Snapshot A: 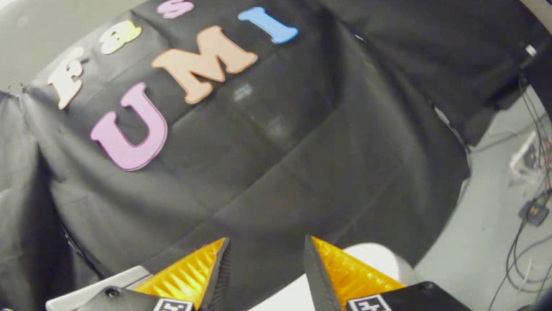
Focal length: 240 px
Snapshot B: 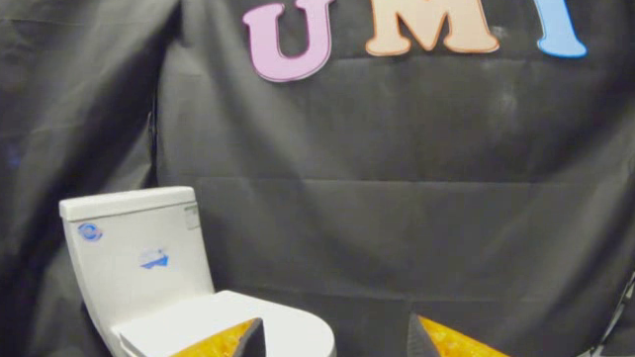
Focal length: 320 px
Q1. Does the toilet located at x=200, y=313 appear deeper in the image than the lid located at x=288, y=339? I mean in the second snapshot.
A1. Yes

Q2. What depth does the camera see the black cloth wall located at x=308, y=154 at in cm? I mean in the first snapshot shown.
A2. Its depth is about 78.1 centimetres.

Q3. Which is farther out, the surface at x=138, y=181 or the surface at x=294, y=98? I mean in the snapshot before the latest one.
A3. The surface at x=294, y=98, I'd say.

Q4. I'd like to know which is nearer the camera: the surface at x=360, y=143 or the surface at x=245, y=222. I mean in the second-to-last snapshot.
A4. The surface at x=245, y=222 is closer.

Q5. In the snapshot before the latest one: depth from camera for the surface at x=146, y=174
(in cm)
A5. Depth: 71.0 centimetres.

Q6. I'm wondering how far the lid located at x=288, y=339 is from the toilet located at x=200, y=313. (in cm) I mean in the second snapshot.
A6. About 23.4 centimetres, straight-line.

